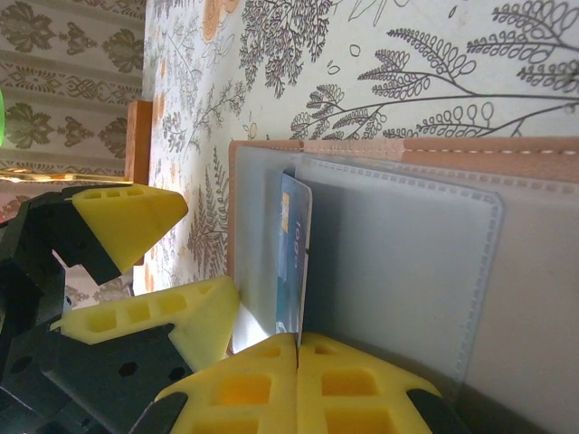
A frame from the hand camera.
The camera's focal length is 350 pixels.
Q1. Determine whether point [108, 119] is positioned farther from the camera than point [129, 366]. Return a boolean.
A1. true

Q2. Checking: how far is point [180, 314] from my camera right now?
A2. 0.125 metres

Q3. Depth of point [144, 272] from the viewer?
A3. 0.464 metres

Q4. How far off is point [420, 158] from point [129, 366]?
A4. 0.108 metres

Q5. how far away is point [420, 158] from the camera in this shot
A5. 0.077 metres

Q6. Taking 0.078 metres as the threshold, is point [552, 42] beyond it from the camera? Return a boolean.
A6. false

